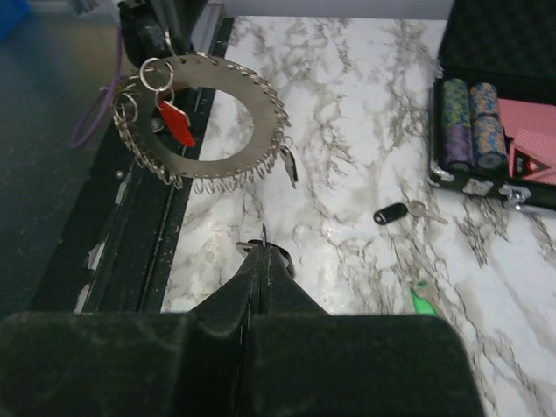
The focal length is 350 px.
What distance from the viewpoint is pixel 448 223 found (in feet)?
1.46

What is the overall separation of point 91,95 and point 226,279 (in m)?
0.42

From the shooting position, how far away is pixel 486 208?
0.46 metres

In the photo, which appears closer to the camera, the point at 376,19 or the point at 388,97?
the point at 388,97

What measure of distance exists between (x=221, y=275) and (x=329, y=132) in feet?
0.90

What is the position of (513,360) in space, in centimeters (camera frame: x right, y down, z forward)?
(24.8, 16.0, 35.5)

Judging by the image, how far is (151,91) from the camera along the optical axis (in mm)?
253

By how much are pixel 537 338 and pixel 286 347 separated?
454 millimetres

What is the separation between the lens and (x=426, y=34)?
67.3 centimetres

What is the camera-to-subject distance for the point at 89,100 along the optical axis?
1.905 feet

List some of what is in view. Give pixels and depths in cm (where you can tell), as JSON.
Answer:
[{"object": "keyring", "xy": [259, 93]}, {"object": "red key", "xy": [177, 125], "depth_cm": 28.4}]

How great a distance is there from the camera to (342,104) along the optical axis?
56.9cm

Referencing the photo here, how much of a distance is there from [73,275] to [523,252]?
55.2 centimetres

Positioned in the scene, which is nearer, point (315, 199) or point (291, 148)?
point (315, 199)

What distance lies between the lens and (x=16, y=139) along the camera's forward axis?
53.6 centimetres

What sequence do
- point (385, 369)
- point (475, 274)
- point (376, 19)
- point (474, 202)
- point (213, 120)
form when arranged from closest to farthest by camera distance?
point (385, 369)
point (475, 274)
point (474, 202)
point (213, 120)
point (376, 19)

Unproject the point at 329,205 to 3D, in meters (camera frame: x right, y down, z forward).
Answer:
(0.069, -0.004, 0.463)

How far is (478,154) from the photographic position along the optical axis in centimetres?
45.8
